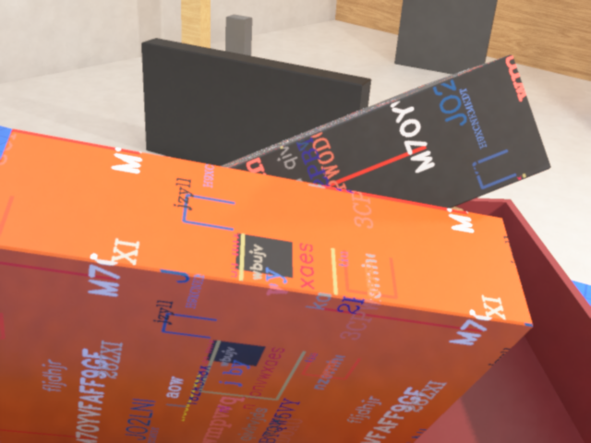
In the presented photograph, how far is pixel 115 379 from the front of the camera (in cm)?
29.1

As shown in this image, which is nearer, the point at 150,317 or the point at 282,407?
the point at 150,317

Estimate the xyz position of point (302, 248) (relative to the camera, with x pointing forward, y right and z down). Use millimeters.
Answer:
(255, 3, 10)

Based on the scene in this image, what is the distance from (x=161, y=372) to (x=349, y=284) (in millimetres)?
95

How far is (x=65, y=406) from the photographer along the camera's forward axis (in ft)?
1.016

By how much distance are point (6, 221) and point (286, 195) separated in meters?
0.105

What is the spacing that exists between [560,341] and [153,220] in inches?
13.12

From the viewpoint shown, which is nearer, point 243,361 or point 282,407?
point 243,361

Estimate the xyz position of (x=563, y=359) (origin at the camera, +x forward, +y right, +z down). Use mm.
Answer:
(459, 184, 95)

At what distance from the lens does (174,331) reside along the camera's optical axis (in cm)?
26.1

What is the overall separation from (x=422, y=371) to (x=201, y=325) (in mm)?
100

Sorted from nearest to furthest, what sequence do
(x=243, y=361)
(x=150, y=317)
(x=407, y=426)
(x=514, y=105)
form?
(x=150, y=317), (x=243, y=361), (x=514, y=105), (x=407, y=426)

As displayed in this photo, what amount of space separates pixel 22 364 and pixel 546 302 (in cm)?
36.3

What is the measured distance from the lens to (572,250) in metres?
1.925

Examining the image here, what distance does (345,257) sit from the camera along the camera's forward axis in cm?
25.8

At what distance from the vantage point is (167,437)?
0.338 m

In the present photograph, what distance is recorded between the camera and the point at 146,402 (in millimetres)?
308

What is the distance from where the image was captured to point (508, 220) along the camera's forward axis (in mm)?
562

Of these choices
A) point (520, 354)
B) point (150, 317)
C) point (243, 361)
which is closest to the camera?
point (150, 317)

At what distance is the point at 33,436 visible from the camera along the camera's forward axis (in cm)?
33.4

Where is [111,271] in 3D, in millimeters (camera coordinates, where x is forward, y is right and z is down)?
(231, -64, 17)

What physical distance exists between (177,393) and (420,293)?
12.1cm
